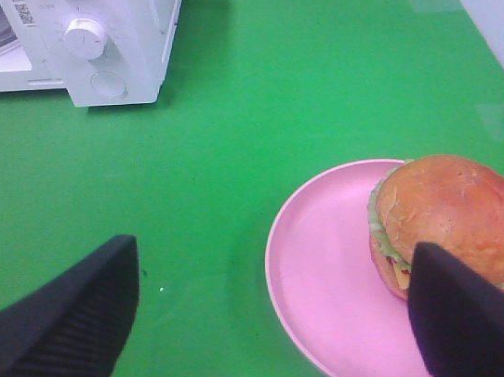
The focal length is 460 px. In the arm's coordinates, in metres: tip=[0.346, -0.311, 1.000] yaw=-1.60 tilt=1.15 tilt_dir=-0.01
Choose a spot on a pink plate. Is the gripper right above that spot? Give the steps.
Pink plate: pixel (337, 310)
Going straight down, the gripper lands: below the image
Offset right in the image ~ 0.042 m
Offset up in the image ~ 0.107 m
Image right, in the arm's axes = (cos(yaw), sin(yaw)) = (cos(-1.60), sin(-1.60)) = (-0.029, -1.000)
Image up, in the arm's axes = (-sin(yaw), cos(yaw)) = (1.000, -0.029)
Move = offset right * image right + offset up * image up = 0.042 * (-0.029, -1.000) + 0.107 * (1.000, -0.029) = (0.106, -0.045) m
Target = tip + move = (0.346, -0.311) + (0.106, -0.045) = (0.452, -0.356) m
Distance to move = sqrt(0.106**2 + (-0.045)**2) = 0.115 m
Lined up (within 0.02 m)? 0.115 >= 0.02, so no
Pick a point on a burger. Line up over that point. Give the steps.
Burger: pixel (450, 201)
Going straight down, the gripper lands: below the image
Offset right in the image ~ 0.114 m
Offset up in the image ~ 0.132 m
Image right, in the arm's axes = (cos(yaw), sin(yaw)) = (cos(-1.60), sin(-1.60)) = (-0.029, -1.000)
Image up, in the arm's axes = (-sin(yaw), cos(yaw)) = (1.000, -0.029)
Move = offset right * image right + offset up * image up = 0.114 * (-0.029, -1.000) + 0.132 * (1.000, -0.029) = (0.129, -0.118) m
Target = tip + move = (0.346, -0.311) + (0.129, -0.118) = (0.475, -0.429) m
Distance to move = sqrt(0.129**2 + (-0.118)**2) = 0.175 m
Lined up already (within 0.02 m)? 0.175 >= 0.02, so no
